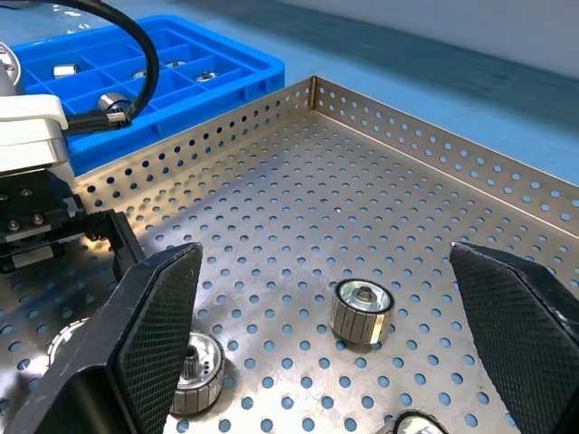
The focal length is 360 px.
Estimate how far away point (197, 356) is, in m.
0.18
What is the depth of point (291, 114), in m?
0.38
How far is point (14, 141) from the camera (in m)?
0.14
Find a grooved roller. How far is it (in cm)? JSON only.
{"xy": [363, 305], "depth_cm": 20.0}
